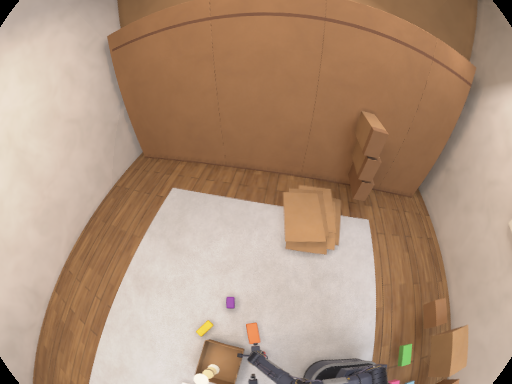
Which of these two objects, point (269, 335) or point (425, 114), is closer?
point (269, 335)

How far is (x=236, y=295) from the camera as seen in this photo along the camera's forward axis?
121.6 cm

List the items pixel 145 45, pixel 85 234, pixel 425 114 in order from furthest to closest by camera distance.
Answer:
pixel 85 234
pixel 145 45
pixel 425 114

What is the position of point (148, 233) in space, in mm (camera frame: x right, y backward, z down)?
(-1050, -1551, 405)

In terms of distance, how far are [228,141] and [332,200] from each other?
1275mm

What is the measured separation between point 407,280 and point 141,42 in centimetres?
346.2

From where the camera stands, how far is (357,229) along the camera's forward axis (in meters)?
1.574

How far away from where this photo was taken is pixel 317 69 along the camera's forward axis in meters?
1.185

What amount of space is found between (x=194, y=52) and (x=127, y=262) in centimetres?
200.6

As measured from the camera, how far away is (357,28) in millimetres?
828

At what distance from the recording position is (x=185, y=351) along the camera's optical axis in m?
0.890

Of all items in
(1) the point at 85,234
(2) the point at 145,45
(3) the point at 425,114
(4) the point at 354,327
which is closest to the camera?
(4) the point at 354,327

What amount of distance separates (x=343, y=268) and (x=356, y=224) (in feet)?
1.646

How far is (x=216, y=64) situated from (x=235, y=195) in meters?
1.291

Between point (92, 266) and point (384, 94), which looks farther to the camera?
point (92, 266)

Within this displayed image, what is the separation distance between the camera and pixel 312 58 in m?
1.127

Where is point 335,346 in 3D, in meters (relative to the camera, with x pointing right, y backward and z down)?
(0.574, -0.903, 1.115)

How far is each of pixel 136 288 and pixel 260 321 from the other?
1.057 metres

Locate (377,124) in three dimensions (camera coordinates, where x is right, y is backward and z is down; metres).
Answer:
(0.961, -1.163, -0.534)

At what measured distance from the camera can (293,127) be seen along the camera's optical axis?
5.387ft

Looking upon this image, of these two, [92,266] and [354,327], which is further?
[92,266]

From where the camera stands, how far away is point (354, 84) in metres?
1.183

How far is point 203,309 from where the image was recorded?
112.9cm
